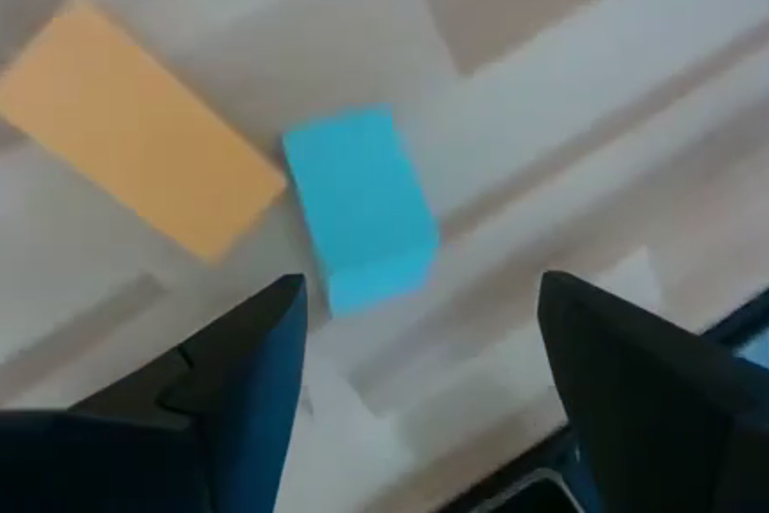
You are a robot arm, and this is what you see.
### Which direction, as seen by the camera, would carry the light blue block at 373,230 toward the pale orange block at 87,94 rather than away from it: right or left?
left

### Counting items across the picture from one side, which side, right or left, should you count from for the pale orange block at 87,94 to be counted before the light blue block at 373,230?
left

